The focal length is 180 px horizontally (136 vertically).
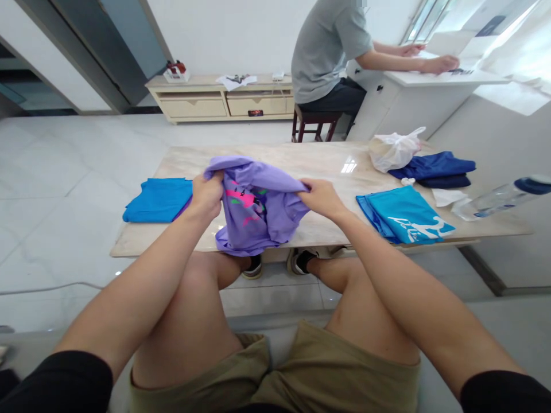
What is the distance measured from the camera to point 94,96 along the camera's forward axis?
1976 millimetres

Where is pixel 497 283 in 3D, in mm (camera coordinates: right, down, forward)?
(1078, 501, 852)

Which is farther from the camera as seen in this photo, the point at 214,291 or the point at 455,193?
the point at 455,193

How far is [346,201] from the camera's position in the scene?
0.658 m

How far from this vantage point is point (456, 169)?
660mm

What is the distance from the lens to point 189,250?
297mm

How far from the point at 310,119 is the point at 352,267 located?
1.259m

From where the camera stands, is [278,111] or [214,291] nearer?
[214,291]

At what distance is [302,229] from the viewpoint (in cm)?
57.5

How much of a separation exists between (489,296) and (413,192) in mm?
873

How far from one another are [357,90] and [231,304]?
1.716 meters

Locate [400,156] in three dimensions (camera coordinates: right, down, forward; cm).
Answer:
(47.9, -25.1, 68.1)

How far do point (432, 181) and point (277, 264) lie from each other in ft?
3.714

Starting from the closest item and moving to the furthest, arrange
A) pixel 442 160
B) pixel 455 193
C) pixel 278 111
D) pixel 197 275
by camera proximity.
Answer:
1. pixel 197 275
2. pixel 455 193
3. pixel 442 160
4. pixel 278 111

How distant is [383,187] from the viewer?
0.718 m

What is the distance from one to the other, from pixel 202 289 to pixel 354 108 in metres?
1.505

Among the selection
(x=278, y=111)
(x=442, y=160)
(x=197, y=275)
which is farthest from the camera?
(x=278, y=111)

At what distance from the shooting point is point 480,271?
0.912 metres

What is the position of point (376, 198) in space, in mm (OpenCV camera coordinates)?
(354, -37, 624)

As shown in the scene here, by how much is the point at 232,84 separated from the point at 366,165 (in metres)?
1.602

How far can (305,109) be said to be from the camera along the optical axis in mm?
1143

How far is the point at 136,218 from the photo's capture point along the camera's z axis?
1.954 feet
